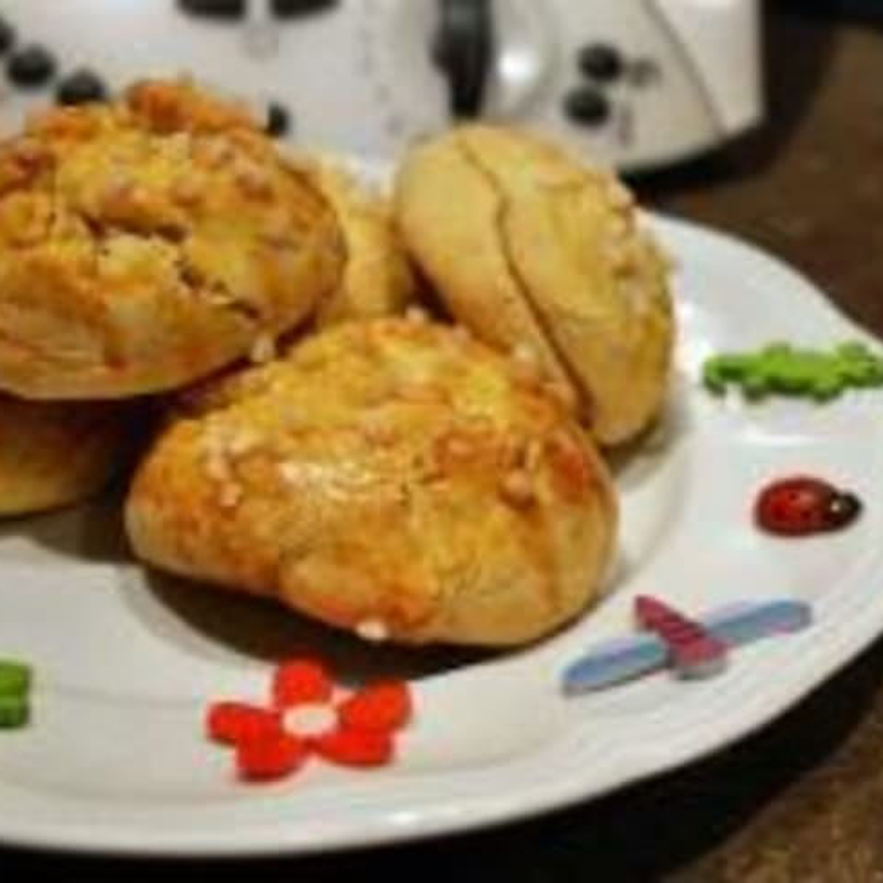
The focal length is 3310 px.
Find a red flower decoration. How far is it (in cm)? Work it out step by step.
Location: (310, 722)
Edge pixels: (207, 733), (409, 713)
Size in pixels = √((409 − 207)² + (733 − 713)²) = 203 px
Actual size ≈ 3.5 cm
Depth = focal length × actual size ÷ size in pixels = 3310 × 3.5 ÷ 203 = 57.1 cm
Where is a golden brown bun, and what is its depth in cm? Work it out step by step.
Location: (386, 489)
Edge pixels: (140, 467), (614, 514)
Size in pixels = √((614 − 140)² + (514 − 467)²) = 476 px
Actual size ≈ 8.7 cm
Depth = focal length × actual size ÷ size in pixels = 3310 × 8.7 ÷ 476 = 60.5 cm
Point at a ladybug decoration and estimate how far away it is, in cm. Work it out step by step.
Location: (804, 507)
Edge pixels: (755, 507), (860, 505)
Size in pixels = √((860 − 755)² + (507 − 505)²) = 105 px
Actual size ≈ 2.0 cm
Depth = focal length × actual size ÷ size in pixels = 3310 × 2.0 ÷ 105 = 63.0 cm
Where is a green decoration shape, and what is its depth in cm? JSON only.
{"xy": [798, 371], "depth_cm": 68.4}
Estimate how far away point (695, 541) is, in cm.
63.8
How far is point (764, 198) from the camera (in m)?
0.85
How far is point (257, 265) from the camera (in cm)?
62.2
